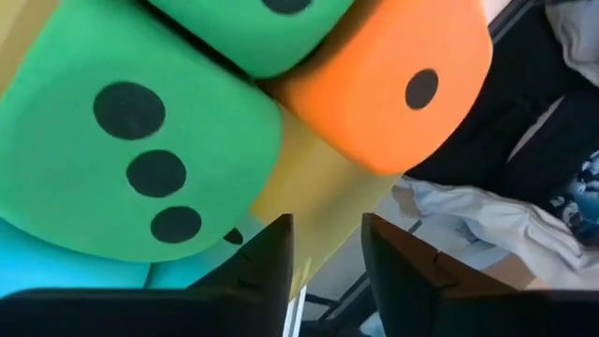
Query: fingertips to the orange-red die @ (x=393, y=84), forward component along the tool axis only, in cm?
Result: 2.2 cm
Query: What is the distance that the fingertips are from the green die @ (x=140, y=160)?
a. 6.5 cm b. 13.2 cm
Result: a. 6.5 cm
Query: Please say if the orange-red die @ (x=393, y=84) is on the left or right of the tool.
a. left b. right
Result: b. right
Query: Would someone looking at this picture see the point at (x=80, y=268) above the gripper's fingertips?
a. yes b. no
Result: b. no
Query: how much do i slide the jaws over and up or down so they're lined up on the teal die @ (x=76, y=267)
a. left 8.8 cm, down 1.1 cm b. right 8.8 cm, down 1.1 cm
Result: a. left 8.8 cm, down 1.1 cm
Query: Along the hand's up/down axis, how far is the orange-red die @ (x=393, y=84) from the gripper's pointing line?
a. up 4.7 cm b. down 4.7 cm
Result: a. up 4.7 cm
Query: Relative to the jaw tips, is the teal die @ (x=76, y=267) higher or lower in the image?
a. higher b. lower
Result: b. lower
